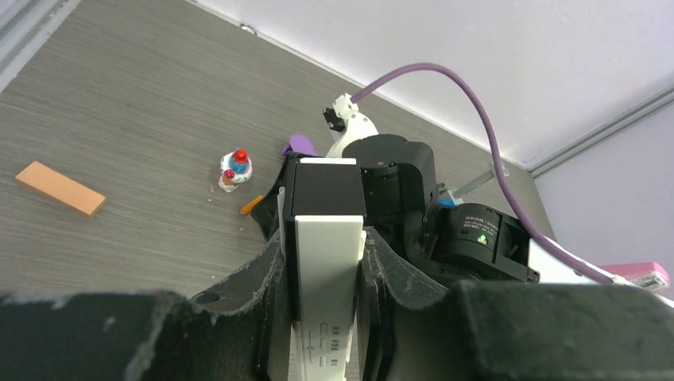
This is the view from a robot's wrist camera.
[request] Say how far the surface at (551, 62) is from the surface at (43, 138).
[reply] About 0.910 meters.
[request] Ranking the surface at (226, 225) and the surface at (337, 193) by distance from the camera, which comes out farther?
[reply] The surface at (226, 225) is further away.
[request] How far away does the surface at (258, 90) sit from the point where this was shot?
[reply] 0.595 meters, roughly.
[request] How far is the surface at (73, 113) from where the picture was taken?
[reply] The camera is 0.409 meters from the surface at (73, 113).
[request] Distance of the surface at (43, 138) from the lens?
[reply] I'd estimate 0.378 meters.
[request] Estimate how far from the lens the surface at (551, 62) is.
[reply] The surface at (551, 62) sits about 0.750 meters away.
[request] Please determine how far apart the surface at (226, 225) and the surface at (73, 113) are.
[reply] Around 0.225 meters, point to point.
